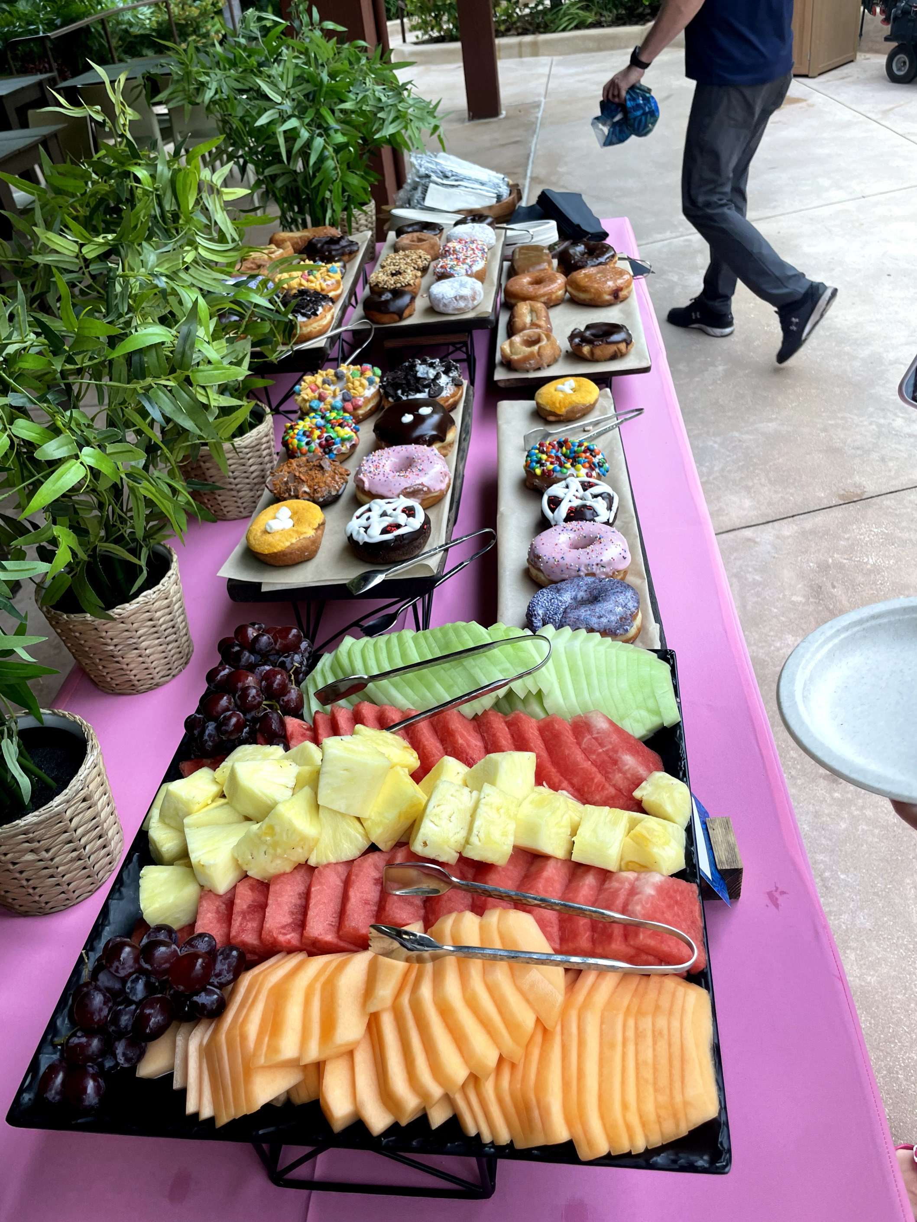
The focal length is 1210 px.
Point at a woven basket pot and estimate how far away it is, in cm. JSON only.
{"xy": [132, 637], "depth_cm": 120.1}
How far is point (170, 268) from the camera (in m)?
1.152
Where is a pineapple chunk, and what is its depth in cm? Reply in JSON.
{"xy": [280, 837], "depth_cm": 89.6}
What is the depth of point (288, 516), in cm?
133.4
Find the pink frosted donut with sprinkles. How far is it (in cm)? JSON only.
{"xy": [577, 552], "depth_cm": 126.6}
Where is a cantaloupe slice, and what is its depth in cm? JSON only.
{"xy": [460, 1007], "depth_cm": 79.5}
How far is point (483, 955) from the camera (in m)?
0.799
